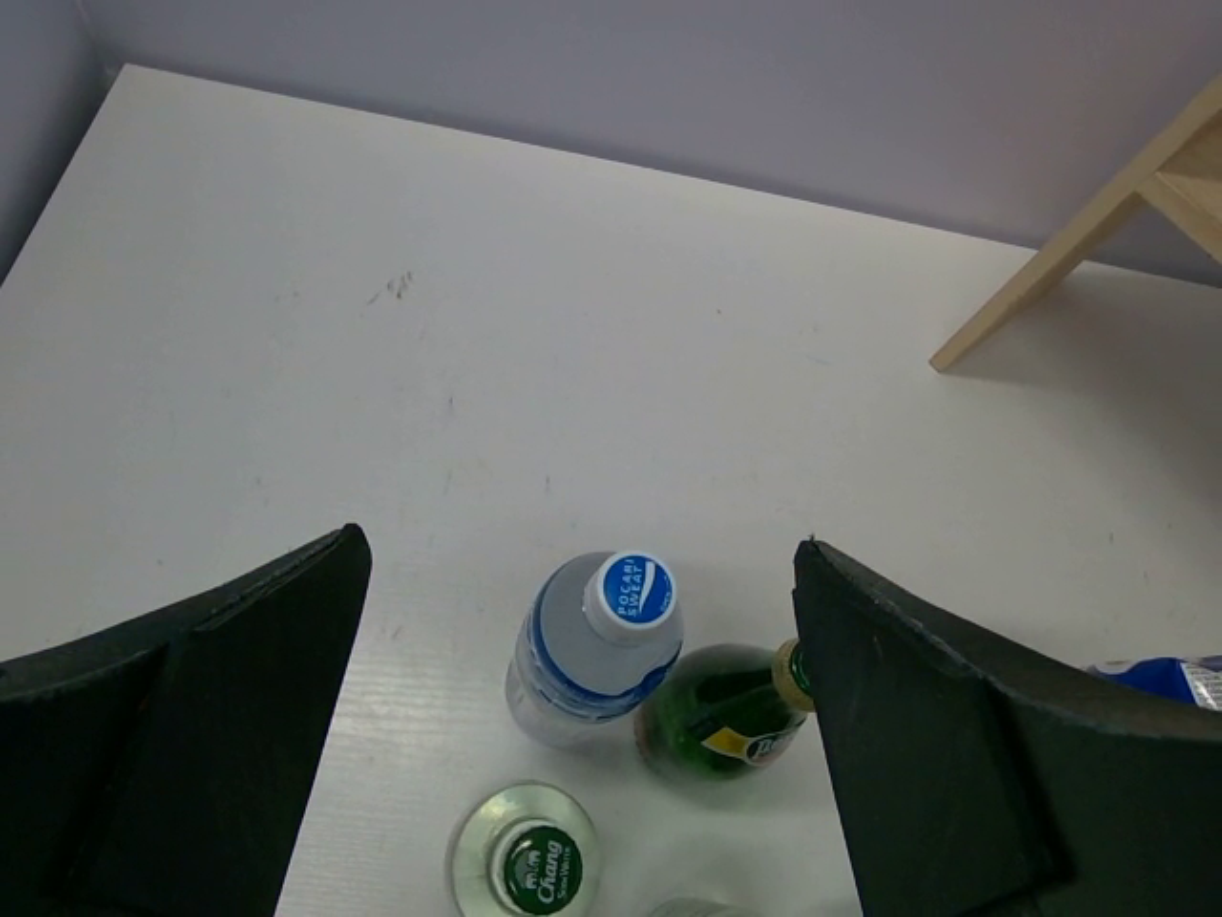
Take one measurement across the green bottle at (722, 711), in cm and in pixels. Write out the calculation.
Actual size ≈ 6.0 cm
Edges: (710, 648), (735, 776)
Apparent size = √((735 − 710)² + (776 − 648)²) = 130 px
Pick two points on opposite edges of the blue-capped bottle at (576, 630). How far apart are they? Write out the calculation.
Actual size ≈ 5.9 cm
Edges: (538, 592), (644, 697)
Apparent size = √((644 − 538)² + (697 − 592)²) = 149 px
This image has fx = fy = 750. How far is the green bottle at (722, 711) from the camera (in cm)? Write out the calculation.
Depth = focal length × actual size / apparent size = 750 × 6.0 / 130 = 34.6 cm
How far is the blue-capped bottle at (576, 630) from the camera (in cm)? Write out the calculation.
Depth = focal length × actual size / apparent size = 750 × 5.9 / 149 = 29.7 cm
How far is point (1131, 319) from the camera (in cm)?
68.8
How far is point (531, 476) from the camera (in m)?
0.497
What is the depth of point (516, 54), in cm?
57.2
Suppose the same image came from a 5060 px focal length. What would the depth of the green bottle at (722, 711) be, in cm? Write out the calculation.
Depth = focal length × actual size / apparent size = 5060 × 6.0 / 130 = 233.5 cm
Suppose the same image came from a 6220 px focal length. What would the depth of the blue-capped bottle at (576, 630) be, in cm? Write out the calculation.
Depth = focal length × actual size / apparent size = 6220 × 5.9 / 149 = 246.3 cm
